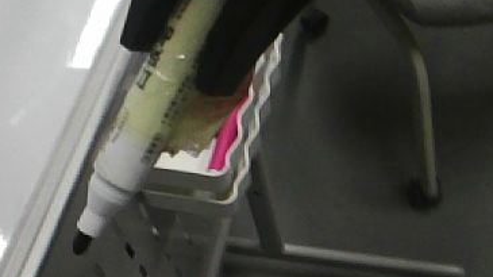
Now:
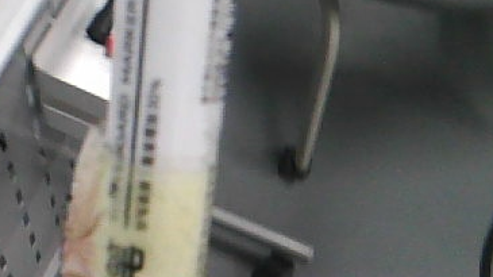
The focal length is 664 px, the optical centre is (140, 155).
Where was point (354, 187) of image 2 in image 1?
out of view
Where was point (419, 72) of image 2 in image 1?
out of view
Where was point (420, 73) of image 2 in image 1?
out of view
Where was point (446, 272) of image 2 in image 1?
out of view
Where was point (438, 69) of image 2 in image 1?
out of view
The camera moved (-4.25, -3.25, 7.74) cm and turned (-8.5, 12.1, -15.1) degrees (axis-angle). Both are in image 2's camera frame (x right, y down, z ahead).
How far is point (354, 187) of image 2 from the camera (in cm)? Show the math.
Same point in image 1: out of view, so can't triangulate
Estimated depth ≈ 123.0 cm
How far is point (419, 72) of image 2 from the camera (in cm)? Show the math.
Same point in image 1: out of view, so can't triangulate
Estimated depth ≈ 136.1 cm
